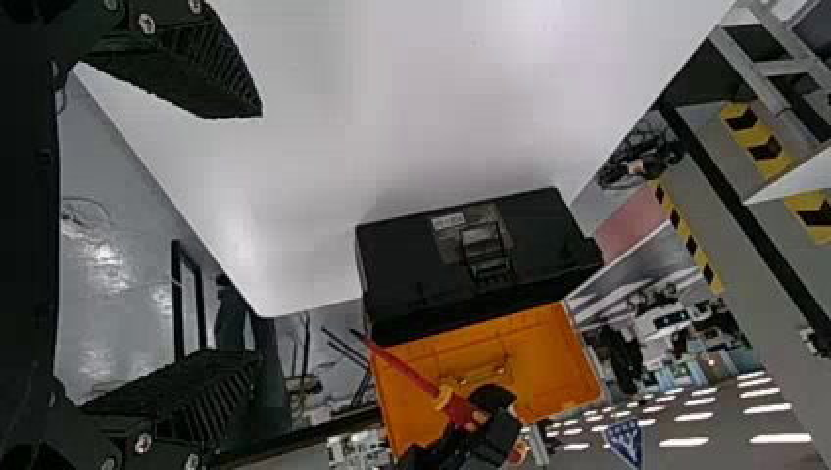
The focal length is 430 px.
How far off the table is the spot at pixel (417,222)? Relative to the table, the height of the spot at pixel (417,222) is 1.6 cm.
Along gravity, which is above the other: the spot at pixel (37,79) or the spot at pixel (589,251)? Of the spot at pixel (37,79) and the spot at pixel (589,251), the spot at pixel (37,79) is higher.
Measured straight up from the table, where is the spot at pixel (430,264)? Measured up from the table, the spot at pixel (430,264) is at 8.7 cm.
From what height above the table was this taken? The lens's height over the table is 29.5 cm.
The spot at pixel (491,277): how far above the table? Measured up from the table, the spot at pixel (491,277) is at 12.8 cm.
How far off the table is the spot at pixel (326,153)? Relative to the table, the height of the spot at pixel (326,153) is 0.0 cm.
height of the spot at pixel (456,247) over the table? Measured up from the table, the spot at pixel (456,247) is at 7.2 cm.
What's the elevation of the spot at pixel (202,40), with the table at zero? Relative to the table, the height of the spot at pixel (202,40) is 14.3 cm.
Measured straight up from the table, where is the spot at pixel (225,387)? Relative to the table, the height of the spot at pixel (225,387) is 25.5 cm.
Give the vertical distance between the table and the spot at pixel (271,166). The spot at pixel (271,166) is 0.0 cm above the table.
